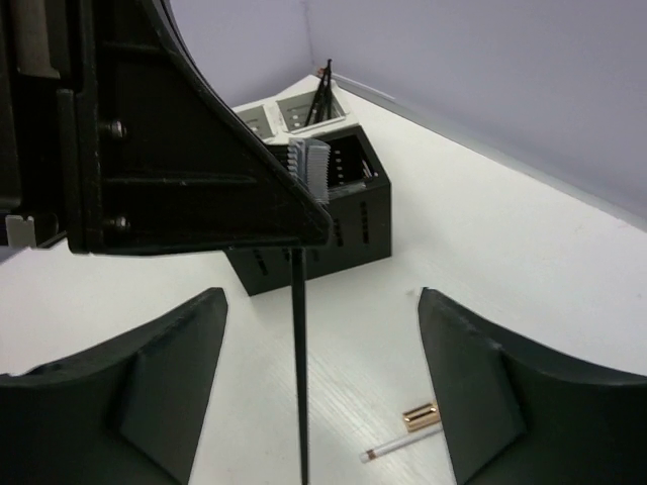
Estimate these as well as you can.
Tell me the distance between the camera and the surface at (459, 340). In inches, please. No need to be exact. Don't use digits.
four inches
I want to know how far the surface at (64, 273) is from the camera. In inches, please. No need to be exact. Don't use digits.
twenty-two inches
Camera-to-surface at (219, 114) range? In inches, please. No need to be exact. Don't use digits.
five inches
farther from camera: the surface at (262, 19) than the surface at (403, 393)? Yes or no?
yes
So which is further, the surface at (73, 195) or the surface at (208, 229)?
the surface at (208, 229)
